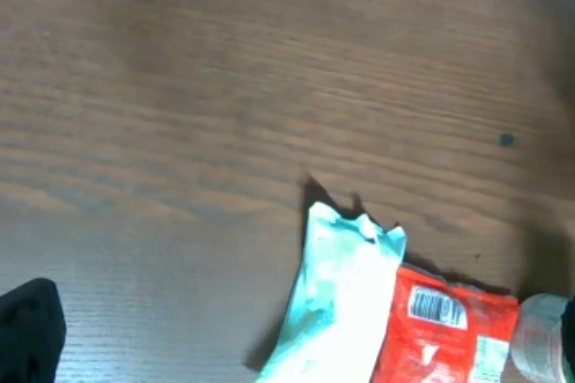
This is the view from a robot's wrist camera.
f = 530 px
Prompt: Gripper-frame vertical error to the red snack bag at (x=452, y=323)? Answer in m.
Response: 0.212 m down

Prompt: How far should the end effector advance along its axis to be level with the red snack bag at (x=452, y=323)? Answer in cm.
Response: about 19.5 cm

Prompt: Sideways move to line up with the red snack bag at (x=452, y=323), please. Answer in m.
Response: 0.099 m to the right

